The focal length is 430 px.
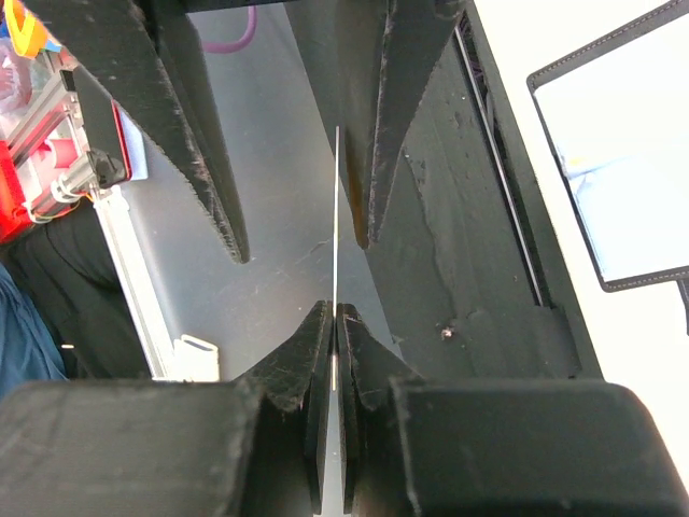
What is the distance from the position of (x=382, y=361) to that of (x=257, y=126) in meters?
0.39

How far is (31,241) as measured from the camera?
811mm

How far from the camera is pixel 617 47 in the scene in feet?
0.85

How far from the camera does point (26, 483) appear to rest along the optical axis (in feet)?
0.09

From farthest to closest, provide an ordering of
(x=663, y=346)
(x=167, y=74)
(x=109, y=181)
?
(x=109, y=181), (x=663, y=346), (x=167, y=74)

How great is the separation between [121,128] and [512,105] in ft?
1.47

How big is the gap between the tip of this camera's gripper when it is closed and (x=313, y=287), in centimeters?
29.3

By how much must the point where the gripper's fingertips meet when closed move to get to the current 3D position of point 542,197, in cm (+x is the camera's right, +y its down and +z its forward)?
(14.7, -6.2, 15.5)

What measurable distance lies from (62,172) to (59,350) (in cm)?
41.5

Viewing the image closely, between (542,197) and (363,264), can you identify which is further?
(363,264)

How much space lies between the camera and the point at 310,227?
0.43 m

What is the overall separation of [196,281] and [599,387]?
1.839 ft

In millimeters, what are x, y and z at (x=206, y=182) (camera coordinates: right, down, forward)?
(-35, -19, 109)

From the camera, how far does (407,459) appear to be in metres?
0.03

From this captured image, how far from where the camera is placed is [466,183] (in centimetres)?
33.0

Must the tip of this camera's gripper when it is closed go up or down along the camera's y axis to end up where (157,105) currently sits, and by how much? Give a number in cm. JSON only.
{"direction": "up", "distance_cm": 5.1}

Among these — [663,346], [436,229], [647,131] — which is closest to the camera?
[647,131]

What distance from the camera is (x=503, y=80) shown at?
0.30 metres

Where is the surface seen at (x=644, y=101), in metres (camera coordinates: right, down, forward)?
(0.184, -0.094, 0.255)

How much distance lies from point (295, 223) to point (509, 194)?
21.2cm

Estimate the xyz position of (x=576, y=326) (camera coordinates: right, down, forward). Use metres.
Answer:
(0.172, 0.051, 0.310)

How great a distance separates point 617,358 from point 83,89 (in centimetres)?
64.1

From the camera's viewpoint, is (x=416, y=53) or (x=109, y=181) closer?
(x=416, y=53)

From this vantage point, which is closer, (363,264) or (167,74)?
(167,74)

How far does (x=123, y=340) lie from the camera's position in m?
0.82

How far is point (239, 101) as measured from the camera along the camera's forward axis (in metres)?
0.45

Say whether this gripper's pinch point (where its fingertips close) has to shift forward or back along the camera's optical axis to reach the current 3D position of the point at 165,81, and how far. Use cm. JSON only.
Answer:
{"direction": "back", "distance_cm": 6.3}
